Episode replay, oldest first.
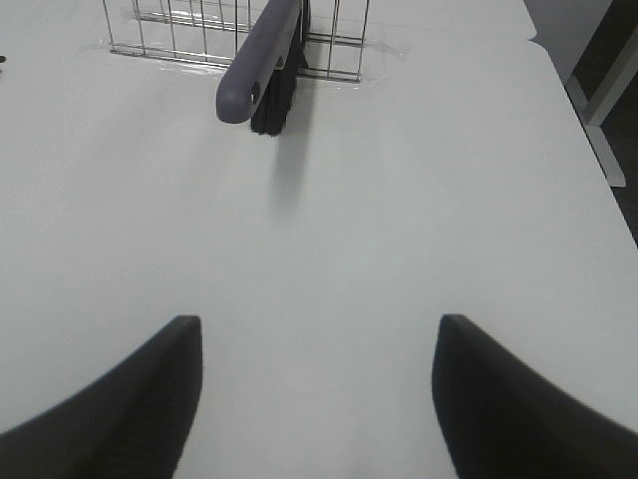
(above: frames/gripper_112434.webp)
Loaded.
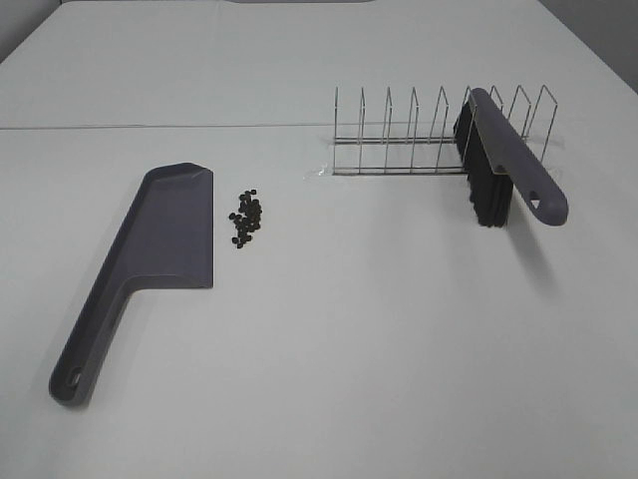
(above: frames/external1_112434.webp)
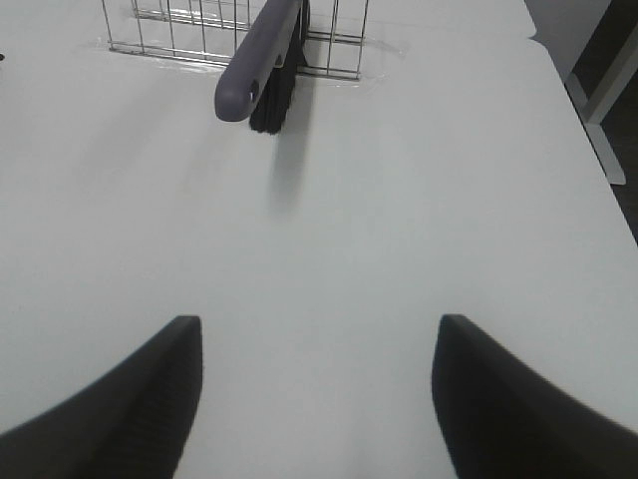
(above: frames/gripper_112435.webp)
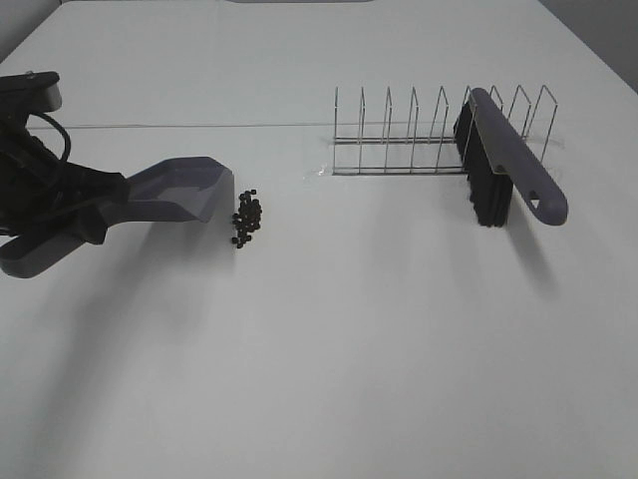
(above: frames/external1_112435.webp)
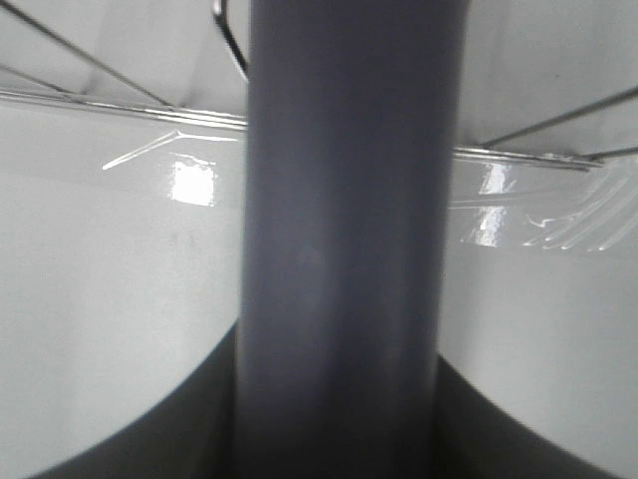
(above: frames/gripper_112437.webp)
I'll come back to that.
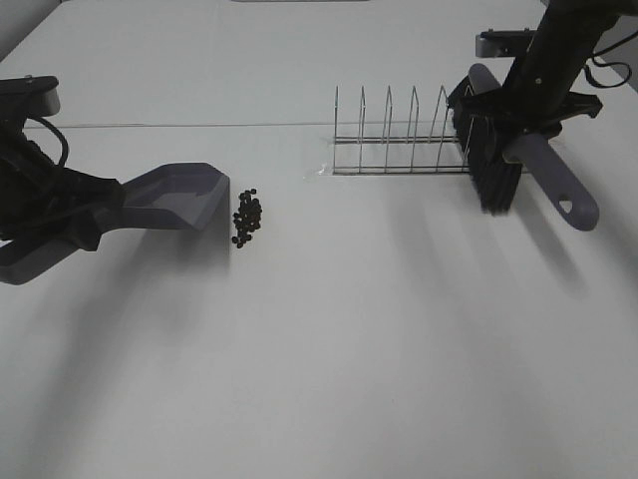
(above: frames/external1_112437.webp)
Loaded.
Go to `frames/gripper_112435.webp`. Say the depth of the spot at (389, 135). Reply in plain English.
About 54.2 centimeters.
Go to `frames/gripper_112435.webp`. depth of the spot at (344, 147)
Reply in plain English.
It's roughly 52.3 centimeters from the lens.
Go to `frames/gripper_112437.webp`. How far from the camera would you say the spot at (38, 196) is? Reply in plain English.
The depth is 18.8 centimeters.
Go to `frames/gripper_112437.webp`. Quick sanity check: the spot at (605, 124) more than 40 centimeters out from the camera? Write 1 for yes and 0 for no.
0
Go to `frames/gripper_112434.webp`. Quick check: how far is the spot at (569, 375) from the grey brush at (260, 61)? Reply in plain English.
Straight line: 34.0 centimeters.
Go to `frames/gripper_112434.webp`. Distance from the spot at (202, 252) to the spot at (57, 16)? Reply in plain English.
~42.2 centimeters
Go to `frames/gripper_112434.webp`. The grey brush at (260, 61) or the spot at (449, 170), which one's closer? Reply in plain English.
The grey brush at (260, 61) sits closer.
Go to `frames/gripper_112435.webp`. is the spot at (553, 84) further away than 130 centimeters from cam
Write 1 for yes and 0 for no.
0
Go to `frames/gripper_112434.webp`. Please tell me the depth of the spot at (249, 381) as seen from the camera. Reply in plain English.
The depth is 35.6 centimeters.
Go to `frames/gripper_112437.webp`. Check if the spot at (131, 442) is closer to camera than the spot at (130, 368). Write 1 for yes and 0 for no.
1
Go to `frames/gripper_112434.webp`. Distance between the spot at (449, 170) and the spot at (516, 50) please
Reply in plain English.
27.2 centimeters or so.
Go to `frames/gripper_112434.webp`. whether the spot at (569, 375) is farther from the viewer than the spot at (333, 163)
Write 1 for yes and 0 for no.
0
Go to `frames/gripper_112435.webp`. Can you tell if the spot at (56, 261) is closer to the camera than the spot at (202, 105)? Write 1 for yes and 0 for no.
1
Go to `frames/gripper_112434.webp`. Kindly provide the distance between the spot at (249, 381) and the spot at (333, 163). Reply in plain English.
24.0 centimeters or so.
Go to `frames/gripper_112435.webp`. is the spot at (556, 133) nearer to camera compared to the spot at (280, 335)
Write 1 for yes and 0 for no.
0
